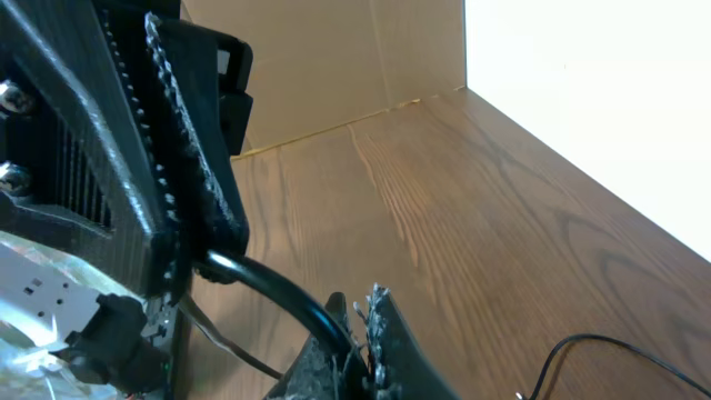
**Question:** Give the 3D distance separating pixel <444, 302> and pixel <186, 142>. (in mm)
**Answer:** 490

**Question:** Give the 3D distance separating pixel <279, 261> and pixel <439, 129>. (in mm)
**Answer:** 484

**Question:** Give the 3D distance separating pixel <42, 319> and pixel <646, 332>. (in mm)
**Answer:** 663

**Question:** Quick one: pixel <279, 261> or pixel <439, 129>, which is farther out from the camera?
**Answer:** pixel <439, 129>

